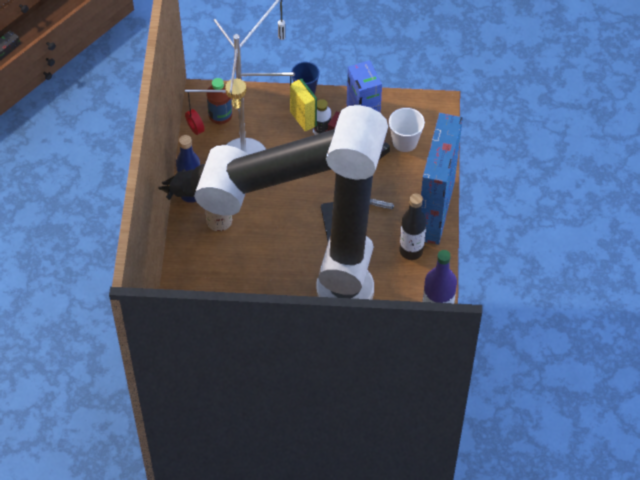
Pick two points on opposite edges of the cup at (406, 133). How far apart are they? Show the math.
Physical size: about 11.2 cm
Opposite edges: (406, 108), (406, 151)
Size in pixels = 151 - 108 = 43 px
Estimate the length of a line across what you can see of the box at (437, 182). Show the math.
Physical size: about 31.4 cm
Opposite edges: (425, 235), (454, 116)
Size in pixels = sqrt((454 - 425)^2 + (235 - 116)^2) = 122 px
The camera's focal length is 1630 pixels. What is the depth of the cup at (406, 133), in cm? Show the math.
Depth = focal length * physical size / size in pixels = 1630 * 11.2 / 43 = 424.6 cm
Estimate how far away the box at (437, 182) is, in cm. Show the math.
Depth = focal length * physical size / size in pixels = 1630 * 31.4 / 122 = 419.5 cm
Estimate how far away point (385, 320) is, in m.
3.39
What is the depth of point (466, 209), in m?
5.28
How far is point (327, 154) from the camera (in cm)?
348.1
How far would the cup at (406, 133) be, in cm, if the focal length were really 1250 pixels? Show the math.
Depth = focal length * physical size / size in pixels = 1250 * 11.2 / 43 = 325.6 cm
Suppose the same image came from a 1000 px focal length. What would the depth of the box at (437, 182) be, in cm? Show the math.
Depth = focal length * physical size / size in pixels = 1000 * 31.4 / 122 = 257.4 cm
